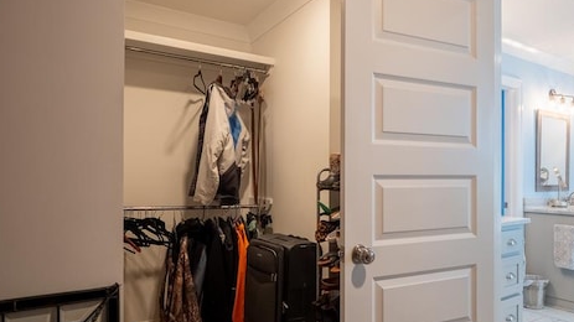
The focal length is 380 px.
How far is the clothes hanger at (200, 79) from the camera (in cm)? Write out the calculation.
Opposite edges: (197, 68), (205, 94)
Physical span ≈ 21.4 cm
Apparent span = √((205 − 197)² + (94 − 68)²) = 27 px
Depth = focal length × physical span ÷ apparent span = 380 × 21.4 ÷ 27 = 301.2 cm
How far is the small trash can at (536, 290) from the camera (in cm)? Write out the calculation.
Opposite edges: (536, 275), (536, 309)
Physical span ≈ 32.7 cm
Apparent span = 309 − 275 = 34 px
Depth = focal length × physical span ÷ apparent span = 380 × 32.7 ÷ 34 = 365.5 cm
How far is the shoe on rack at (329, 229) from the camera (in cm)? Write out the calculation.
Opposite edges: (315, 230), (337, 230)
Physical span ≈ 12.3 cm
Apparent span = 337 − 315 = 22 px
Depth = focal length × physical span ÷ apparent span = 380 × 12.3 ÷ 22 = 212.5 cm
